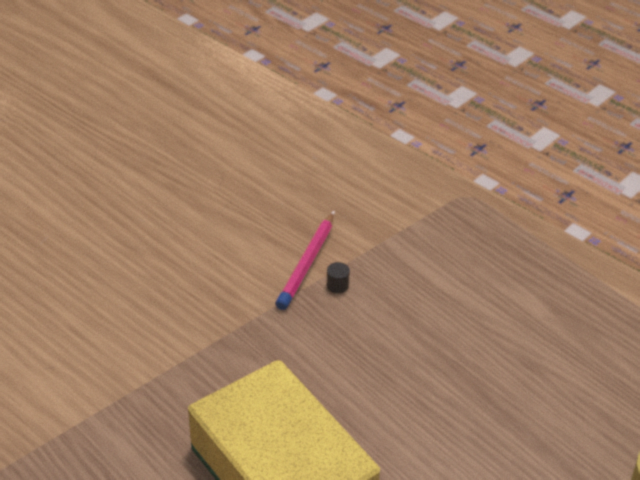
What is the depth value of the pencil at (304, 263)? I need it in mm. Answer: About 824 millimetres
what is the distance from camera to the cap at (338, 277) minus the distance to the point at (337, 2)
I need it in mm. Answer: About -1752 millimetres
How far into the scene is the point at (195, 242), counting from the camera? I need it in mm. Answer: About 851 millimetres
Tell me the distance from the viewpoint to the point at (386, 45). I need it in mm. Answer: About 2441 millimetres
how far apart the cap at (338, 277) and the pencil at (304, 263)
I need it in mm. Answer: About 31 millimetres
